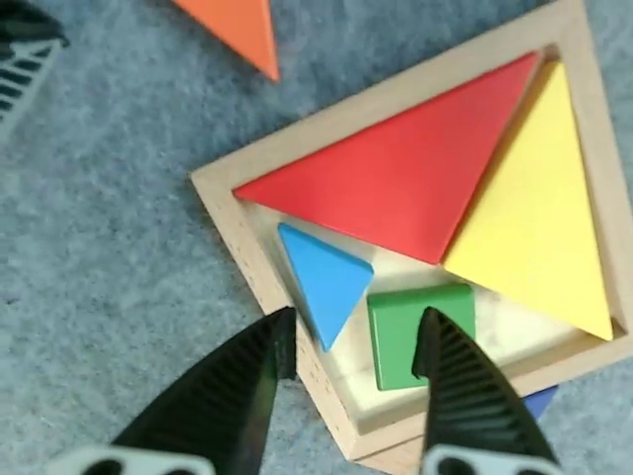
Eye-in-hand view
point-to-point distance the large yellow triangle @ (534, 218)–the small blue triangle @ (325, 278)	6.7 cm
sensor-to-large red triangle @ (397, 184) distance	13.3 cm
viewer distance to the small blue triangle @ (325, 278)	14.2 cm
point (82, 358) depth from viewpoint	15.9 cm
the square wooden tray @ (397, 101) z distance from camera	12.6 cm
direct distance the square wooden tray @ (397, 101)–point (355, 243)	4.7 cm
